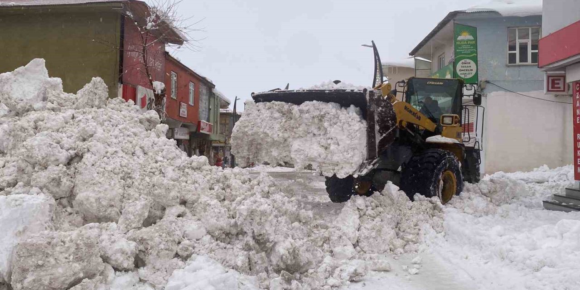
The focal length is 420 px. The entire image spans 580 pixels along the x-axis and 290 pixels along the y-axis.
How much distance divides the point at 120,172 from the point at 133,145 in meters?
0.63

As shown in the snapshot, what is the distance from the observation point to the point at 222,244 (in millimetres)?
4176

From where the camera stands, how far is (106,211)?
4.34m

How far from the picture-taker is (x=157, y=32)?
15086 millimetres

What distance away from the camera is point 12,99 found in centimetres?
579

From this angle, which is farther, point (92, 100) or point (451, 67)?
point (451, 67)

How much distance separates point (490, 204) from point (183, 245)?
5.04m

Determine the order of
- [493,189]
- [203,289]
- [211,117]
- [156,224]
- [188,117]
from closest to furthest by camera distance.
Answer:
[203,289] → [156,224] → [493,189] → [188,117] → [211,117]

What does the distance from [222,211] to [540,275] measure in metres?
3.16

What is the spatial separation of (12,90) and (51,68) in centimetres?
950

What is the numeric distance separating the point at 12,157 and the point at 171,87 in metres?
14.4

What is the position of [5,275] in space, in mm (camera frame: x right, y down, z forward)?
(-2252, 1035, 3297)

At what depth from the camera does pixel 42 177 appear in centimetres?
437

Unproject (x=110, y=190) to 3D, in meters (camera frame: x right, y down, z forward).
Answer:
(-1.91, 0.49, 4.44)

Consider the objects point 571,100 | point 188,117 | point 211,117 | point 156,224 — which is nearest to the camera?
point 156,224

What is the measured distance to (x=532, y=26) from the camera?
1702cm

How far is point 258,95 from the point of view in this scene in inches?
258

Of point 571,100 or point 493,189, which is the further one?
point 571,100

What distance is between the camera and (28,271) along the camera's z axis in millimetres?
3162

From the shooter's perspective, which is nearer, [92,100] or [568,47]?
[92,100]

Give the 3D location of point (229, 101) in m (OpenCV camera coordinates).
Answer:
(-4.52, -3.23, 31.11)

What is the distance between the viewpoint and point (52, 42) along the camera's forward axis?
46.9 ft

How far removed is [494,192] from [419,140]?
1.74m
